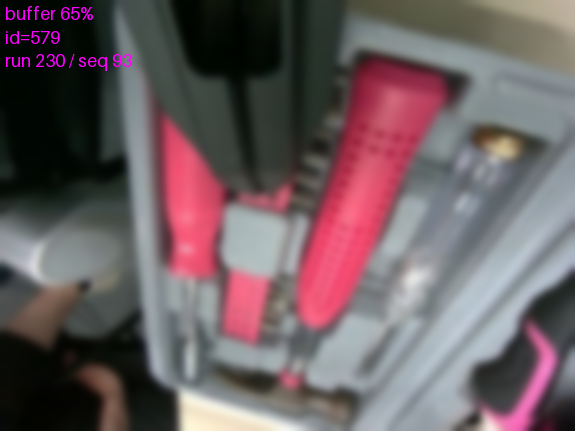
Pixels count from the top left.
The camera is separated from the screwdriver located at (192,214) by 12 centimetres.
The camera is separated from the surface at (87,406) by 86 centimetres.
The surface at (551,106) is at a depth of 8 centimetres.
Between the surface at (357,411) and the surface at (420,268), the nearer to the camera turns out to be the surface at (420,268).
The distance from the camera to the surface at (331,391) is 17 centimetres.
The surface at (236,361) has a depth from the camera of 17 centimetres.
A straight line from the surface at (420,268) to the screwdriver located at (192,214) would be 8 centimetres long.
